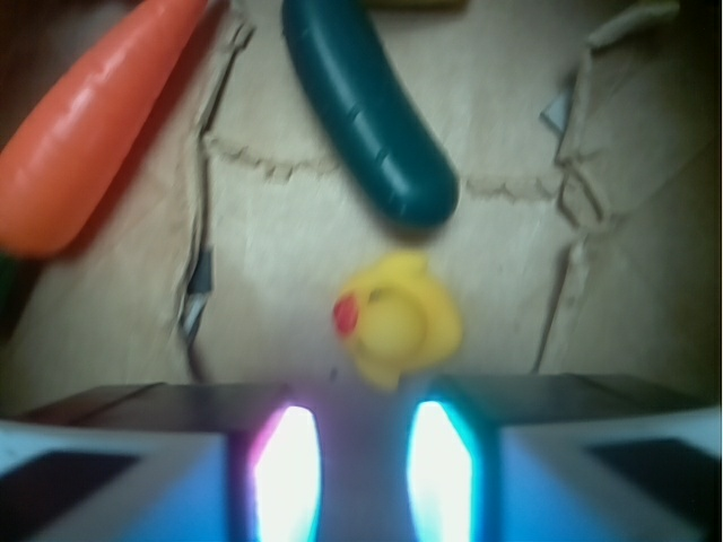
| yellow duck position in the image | (397, 318) |
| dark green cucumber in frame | Yep |
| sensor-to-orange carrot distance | 91 mm |
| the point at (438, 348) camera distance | 93 mm |
